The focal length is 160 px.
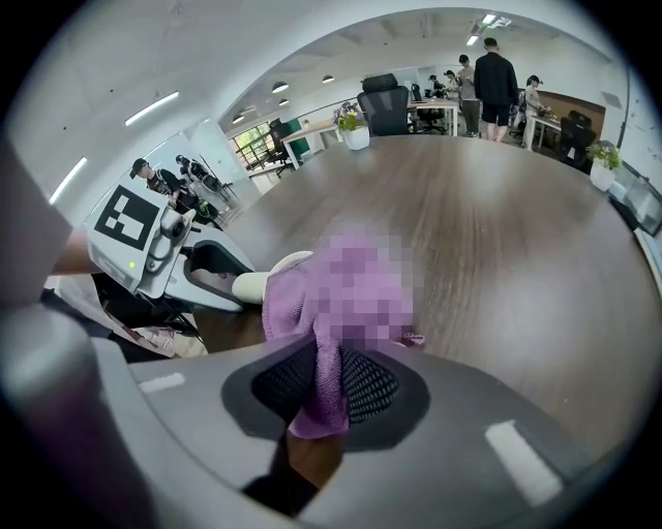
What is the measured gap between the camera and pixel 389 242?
185 mm

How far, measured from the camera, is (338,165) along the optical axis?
0.412 metres

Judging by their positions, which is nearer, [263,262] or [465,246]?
[465,246]

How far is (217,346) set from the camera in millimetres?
166

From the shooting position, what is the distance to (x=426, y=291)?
134 millimetres

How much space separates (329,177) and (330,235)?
0.228m

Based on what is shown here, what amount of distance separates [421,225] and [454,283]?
8.8 centimetres

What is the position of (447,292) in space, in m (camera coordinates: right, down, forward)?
(0.109, 0.033, 0.126)

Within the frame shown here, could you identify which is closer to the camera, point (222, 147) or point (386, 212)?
point (386, 212)

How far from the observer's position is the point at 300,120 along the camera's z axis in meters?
2.351

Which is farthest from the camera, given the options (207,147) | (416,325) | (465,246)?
(207,147)

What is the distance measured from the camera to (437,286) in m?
0.133

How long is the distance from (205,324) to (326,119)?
3.055 m

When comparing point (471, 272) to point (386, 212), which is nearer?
point (471, 272)

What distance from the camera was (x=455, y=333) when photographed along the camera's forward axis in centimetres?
10.3

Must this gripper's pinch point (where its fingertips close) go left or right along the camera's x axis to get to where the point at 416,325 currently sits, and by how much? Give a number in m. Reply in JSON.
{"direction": "right", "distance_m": 0.081}

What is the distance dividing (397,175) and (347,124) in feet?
0.942

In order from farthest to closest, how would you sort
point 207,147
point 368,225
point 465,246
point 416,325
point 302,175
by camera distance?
point 207,147 > point 302,175 > point 368,225 > point 465,246 > point 416,325

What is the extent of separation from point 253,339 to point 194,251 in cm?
13.0

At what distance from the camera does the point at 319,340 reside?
9.6 centimetres

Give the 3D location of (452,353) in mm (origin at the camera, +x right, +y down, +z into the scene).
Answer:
(97, 76, 94)

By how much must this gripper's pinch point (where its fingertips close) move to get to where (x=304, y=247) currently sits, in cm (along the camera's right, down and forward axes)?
(-3.3, -6.9, 12.5)

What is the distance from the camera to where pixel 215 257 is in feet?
0.633

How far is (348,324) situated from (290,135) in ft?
8.766

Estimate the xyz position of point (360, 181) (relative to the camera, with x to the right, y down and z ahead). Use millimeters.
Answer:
(63, -165, 311)

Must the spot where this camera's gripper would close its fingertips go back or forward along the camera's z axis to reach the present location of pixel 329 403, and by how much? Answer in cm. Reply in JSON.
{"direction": "back", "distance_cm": 1.9}

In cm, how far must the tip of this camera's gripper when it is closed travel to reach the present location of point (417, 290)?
9.8
